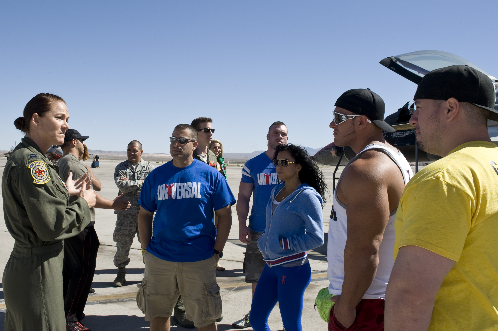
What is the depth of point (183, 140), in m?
2.527
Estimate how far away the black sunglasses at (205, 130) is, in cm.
347.0
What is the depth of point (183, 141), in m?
2.527
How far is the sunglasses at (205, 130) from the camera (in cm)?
347.0
